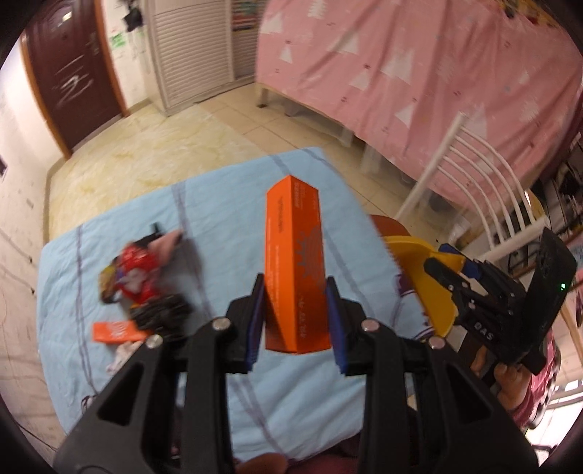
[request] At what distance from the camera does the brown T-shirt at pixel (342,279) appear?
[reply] I can't spot any brown T-shirt.
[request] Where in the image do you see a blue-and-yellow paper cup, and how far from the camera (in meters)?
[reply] This photo doesn't show any blue-and-yellow paper cup.
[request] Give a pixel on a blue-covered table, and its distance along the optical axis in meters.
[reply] (226,212), 0.289 meters
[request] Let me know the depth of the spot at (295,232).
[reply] Around 0.107 meters.
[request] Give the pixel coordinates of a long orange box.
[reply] (294,266)
